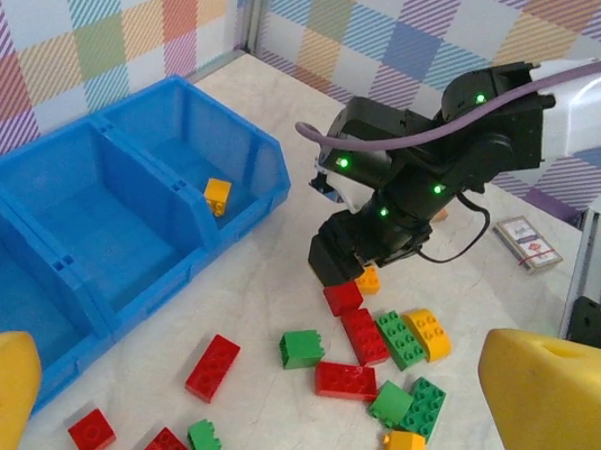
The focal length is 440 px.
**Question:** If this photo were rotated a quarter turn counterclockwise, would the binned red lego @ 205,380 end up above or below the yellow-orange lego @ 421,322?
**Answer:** below

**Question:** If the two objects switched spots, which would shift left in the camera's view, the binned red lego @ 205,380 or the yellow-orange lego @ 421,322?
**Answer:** the yellow-orange lego

